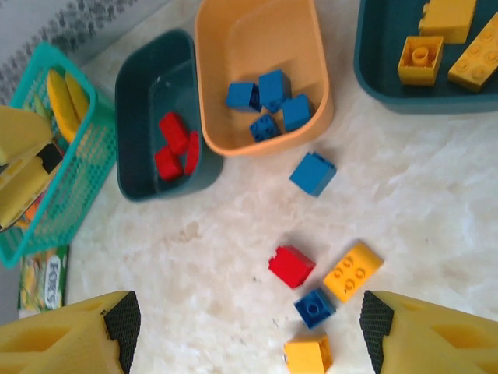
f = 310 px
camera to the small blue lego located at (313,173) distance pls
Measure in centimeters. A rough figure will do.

34

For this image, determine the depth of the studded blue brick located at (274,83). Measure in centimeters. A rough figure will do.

38

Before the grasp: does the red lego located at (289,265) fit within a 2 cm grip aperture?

no

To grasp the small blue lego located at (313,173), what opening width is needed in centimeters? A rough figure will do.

4

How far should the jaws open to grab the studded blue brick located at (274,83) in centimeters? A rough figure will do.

4

